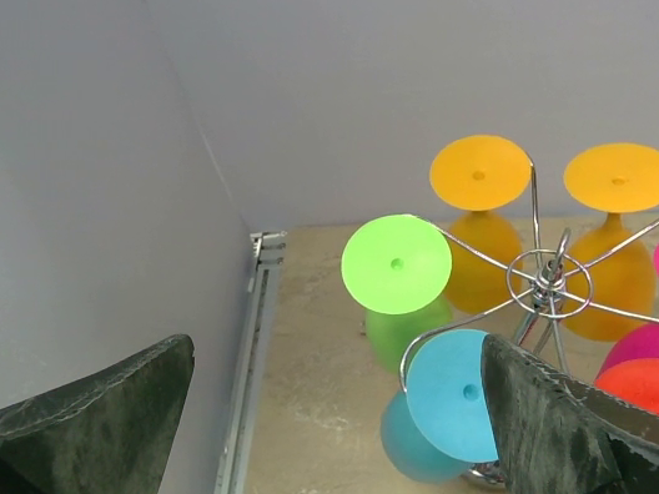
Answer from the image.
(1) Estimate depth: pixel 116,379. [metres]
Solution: About 0.106m.
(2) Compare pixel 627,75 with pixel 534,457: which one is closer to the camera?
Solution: pixel 534,457
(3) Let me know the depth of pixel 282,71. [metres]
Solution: Close to 0.606m.
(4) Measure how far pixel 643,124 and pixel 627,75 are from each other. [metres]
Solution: The distance is about 0.085m.
